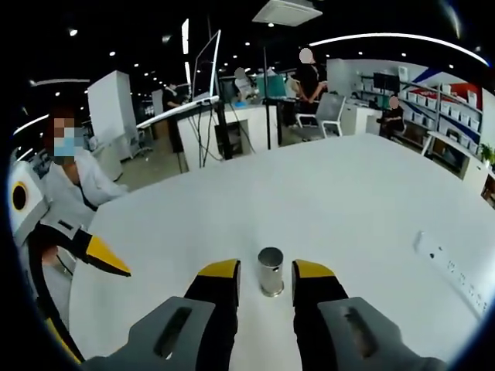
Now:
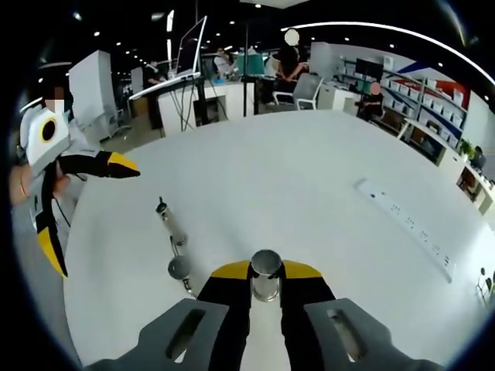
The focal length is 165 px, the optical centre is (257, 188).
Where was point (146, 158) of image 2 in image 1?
[155, 205]
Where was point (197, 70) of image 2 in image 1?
[215, 94]
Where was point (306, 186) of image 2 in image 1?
[364, 259]
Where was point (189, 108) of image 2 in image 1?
[209, 134]
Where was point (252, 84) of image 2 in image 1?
[274, 107]
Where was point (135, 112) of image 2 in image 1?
[156, 134]
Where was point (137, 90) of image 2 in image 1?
[157, 113]
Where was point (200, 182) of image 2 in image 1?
[224, 256]
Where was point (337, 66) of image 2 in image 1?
[355, 83]
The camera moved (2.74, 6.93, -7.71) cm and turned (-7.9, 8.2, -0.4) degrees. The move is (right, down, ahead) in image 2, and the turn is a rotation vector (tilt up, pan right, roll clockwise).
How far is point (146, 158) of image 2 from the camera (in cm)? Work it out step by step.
Match in image 1: (155, 205)
Lens distortion: too large to triangulate
Depth: about 33.8 cm
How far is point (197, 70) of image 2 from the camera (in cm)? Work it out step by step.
Match in image 1: (215, 94)
Lens distortion: too large to triangulate
Depth: about 43.8 cm
